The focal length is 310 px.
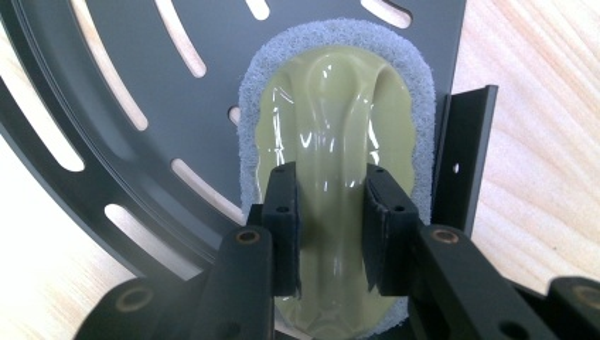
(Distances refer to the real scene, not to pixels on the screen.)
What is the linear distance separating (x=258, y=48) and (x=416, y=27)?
74 mm

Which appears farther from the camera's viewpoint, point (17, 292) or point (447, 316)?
point (17, 292)

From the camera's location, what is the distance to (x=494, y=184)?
5.90 inches

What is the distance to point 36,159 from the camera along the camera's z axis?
124mm

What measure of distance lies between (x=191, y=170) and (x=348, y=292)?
0.333 ft

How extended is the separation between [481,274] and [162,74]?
6.04 inches

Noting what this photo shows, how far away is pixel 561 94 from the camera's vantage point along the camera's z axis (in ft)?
0.463

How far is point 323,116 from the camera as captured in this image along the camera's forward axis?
0.090 m

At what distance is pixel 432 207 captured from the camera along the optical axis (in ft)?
0.457

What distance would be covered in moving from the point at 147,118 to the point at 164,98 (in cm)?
1.4

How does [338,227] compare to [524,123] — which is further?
[524,123]

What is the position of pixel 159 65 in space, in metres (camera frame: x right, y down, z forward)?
(-0.069, -0.051, 0.150)

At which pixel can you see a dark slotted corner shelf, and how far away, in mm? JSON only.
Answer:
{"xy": [106, 106], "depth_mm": 155}

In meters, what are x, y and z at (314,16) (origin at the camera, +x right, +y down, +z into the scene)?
(0.007, -0.065, 0.131)

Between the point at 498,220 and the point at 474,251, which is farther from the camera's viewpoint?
the point at 498,220

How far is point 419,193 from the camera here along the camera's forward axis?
0.132 metres

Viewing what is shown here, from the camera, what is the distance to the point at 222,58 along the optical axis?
0.486ft

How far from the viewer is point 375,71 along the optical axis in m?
0.092
